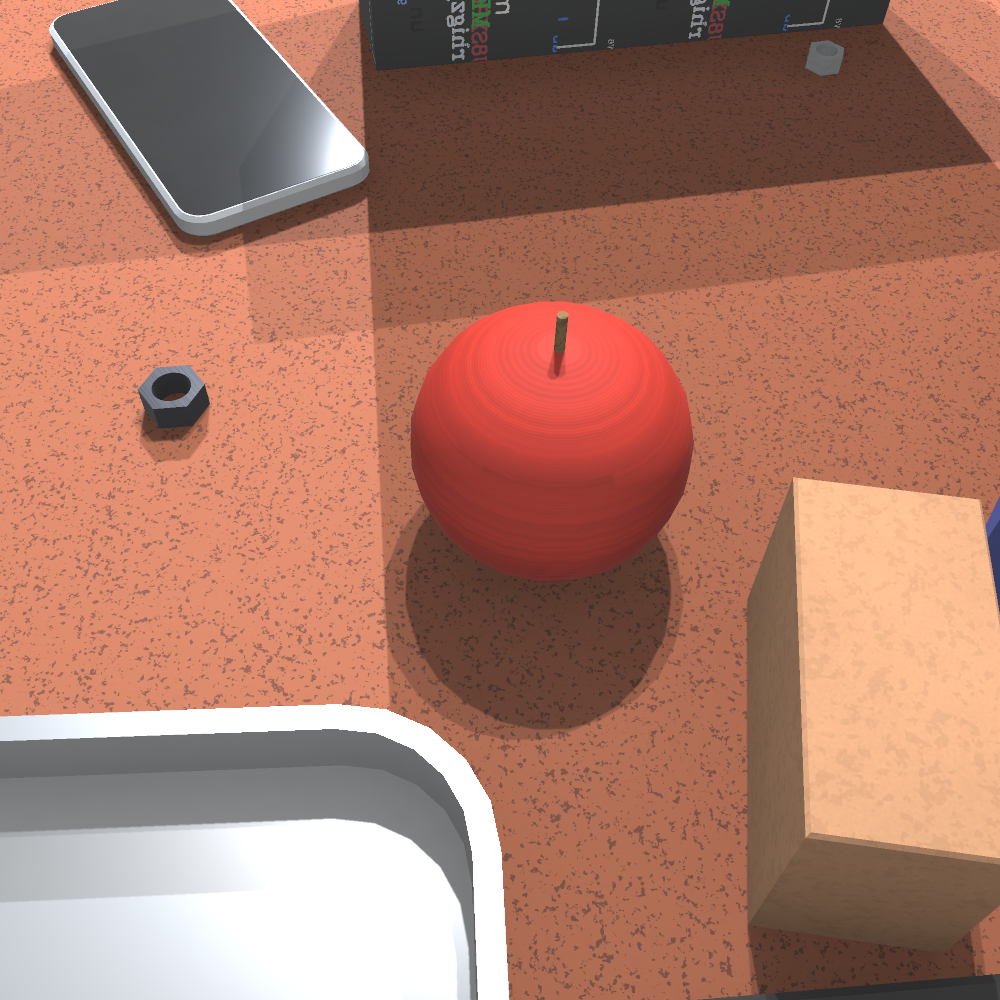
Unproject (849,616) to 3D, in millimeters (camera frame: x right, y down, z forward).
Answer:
(69, 23, 221)

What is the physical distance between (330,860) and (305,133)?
0.255m

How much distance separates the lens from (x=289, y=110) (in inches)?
15.55

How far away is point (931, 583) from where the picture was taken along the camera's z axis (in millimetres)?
226

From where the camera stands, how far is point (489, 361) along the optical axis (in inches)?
9.78

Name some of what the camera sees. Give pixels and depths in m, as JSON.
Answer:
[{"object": "phone", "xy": [208, 110], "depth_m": 0.394}, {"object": "box", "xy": [874, 718], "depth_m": 0.207}]

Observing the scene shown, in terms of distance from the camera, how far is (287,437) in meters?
0.313

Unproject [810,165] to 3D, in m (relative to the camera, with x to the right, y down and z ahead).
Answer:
(0.111, -0.119, 0.397)

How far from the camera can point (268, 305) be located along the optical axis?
0.346 meters

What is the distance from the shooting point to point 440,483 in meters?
0.253

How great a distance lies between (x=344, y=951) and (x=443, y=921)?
0.82 inches

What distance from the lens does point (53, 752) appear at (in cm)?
23.8

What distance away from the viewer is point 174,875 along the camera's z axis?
0.235 m

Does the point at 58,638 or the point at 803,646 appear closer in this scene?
the point at 803,646

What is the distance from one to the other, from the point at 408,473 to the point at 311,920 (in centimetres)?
12.2

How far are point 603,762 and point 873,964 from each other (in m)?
0.069

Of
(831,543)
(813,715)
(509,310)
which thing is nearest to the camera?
(813,715)

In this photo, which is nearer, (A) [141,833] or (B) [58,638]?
(A) [141,833]
